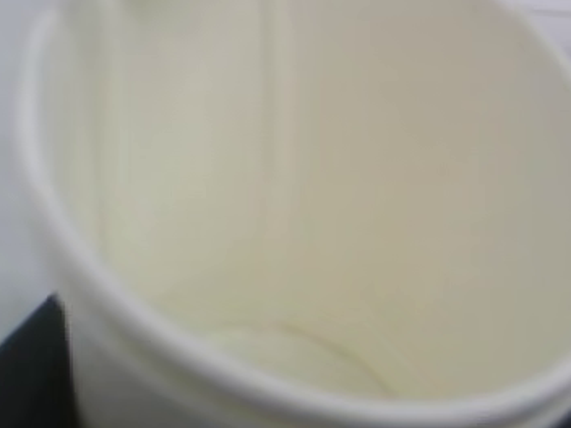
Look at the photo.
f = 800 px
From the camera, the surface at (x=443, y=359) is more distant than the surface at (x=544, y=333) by 0.024 metres.
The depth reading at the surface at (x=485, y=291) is 0.102 metres.
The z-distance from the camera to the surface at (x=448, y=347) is 0.111 metres.
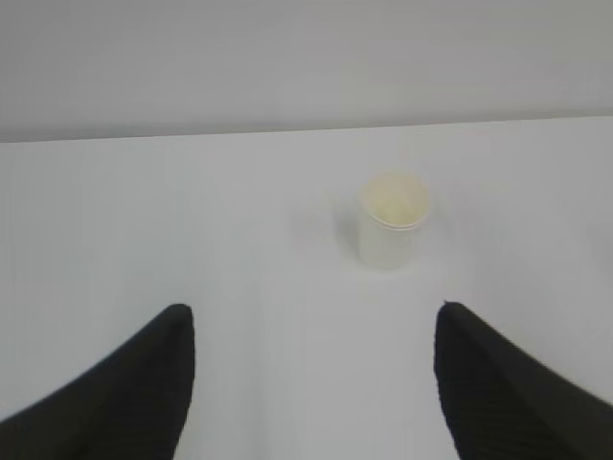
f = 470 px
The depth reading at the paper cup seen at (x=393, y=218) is 0.446 metres.
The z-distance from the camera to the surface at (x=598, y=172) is 0.600 metres.
